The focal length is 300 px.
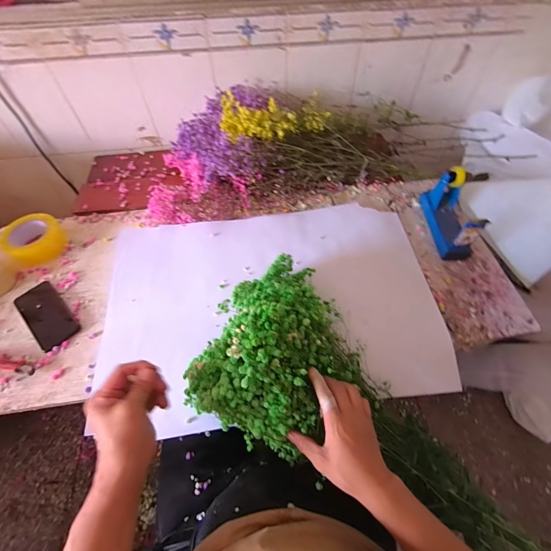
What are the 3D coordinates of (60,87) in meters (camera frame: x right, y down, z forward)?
(-0.577, -0.504, 0.821)

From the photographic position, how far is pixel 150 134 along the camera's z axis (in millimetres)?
929

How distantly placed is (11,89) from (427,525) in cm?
125.0

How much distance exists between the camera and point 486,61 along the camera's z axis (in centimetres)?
88.7

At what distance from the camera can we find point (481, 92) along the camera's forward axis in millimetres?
955

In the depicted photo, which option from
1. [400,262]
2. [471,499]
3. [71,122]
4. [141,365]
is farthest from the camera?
[71,122]

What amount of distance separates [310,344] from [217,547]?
282mm

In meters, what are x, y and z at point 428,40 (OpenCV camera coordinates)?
(0.428, -0.655, 0.825)

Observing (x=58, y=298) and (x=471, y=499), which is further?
(x=58, y=298)

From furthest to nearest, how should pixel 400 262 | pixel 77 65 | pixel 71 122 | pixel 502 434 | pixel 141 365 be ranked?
pixel 502 434 > pixel 71 122 > pixel 77 65 > pixel 400 262 > pixel 141 365

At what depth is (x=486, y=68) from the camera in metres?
0.91

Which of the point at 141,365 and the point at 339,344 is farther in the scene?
the point at 339,344

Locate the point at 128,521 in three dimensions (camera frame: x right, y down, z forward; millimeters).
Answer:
(-162, 272, 325)

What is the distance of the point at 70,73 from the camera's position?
79.2cm

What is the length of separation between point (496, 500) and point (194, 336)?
1139 millimetres

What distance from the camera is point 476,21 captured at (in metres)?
0.80

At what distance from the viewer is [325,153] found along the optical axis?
2.572 ft

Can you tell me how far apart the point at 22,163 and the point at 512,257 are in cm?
147.3

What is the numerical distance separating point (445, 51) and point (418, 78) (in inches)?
3.41

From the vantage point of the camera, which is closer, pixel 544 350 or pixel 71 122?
pixel 71 122

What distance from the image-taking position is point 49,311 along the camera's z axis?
0.63 m

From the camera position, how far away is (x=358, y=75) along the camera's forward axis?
0.86 meters
